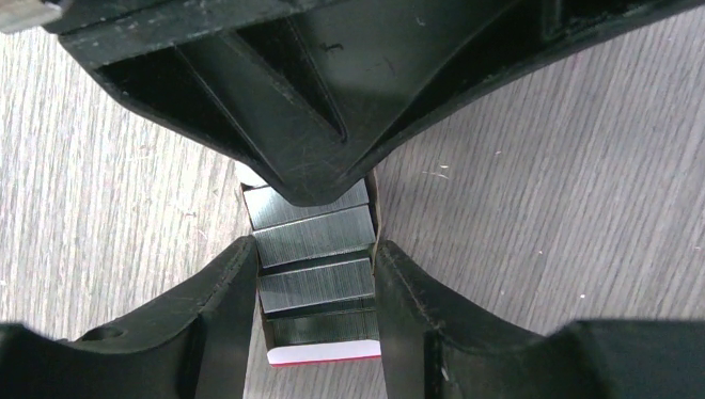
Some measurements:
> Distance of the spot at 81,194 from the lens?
Maybe 5.8 in.
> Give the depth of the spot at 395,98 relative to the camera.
Looks like 3.4 in.
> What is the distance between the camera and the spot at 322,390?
The camera is 6.4 in from the spot at 322,390.
